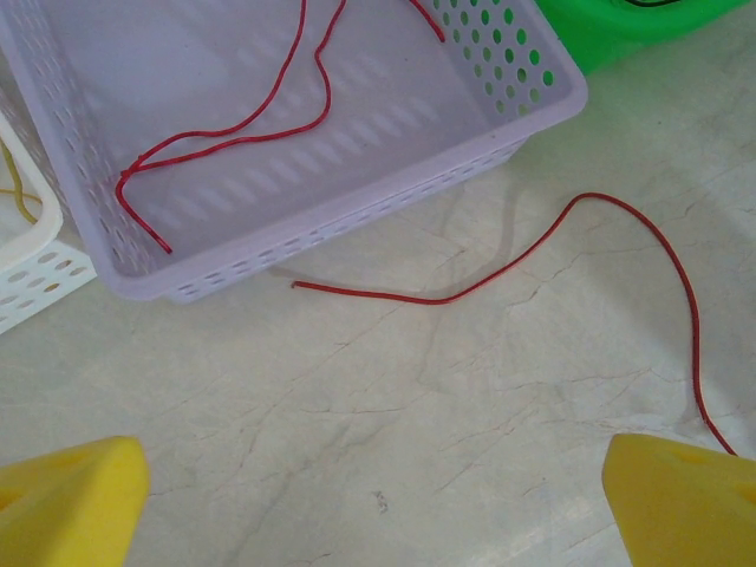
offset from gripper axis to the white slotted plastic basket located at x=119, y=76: 162 mm to the left / 64 mm up
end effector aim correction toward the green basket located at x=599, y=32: 120 mm to the right / 86 mm up
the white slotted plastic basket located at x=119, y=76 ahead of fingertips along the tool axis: 257 mm
